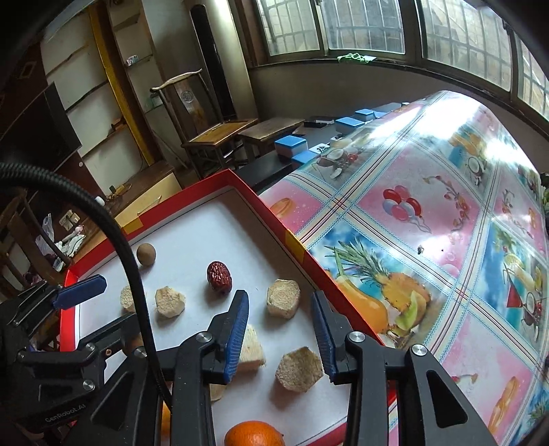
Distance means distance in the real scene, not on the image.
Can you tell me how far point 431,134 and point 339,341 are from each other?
298 millimetres

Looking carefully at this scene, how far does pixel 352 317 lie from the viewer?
0.120 m

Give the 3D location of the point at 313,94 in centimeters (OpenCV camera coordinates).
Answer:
(26.3, -106.5, 121.6)

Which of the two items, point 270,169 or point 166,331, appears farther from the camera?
point 270,169

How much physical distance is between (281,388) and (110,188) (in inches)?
78.16

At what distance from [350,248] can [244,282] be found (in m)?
0.097

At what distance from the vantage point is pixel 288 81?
4.164ft

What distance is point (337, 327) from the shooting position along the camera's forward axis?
0.085 m

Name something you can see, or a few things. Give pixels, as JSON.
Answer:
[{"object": "glossy tablecloth", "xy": [456, 144]}]

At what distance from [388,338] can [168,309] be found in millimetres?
166

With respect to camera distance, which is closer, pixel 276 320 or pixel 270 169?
pixel 276 320

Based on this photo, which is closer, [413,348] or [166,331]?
[413,348]

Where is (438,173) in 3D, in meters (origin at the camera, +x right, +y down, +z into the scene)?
(0.193, -0.084, 0.187)

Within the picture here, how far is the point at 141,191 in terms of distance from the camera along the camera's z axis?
4.246ft

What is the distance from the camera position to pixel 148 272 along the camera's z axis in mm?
185

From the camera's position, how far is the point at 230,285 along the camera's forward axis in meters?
0.155

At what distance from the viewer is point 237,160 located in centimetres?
175.1

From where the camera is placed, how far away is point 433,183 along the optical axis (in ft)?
0.609
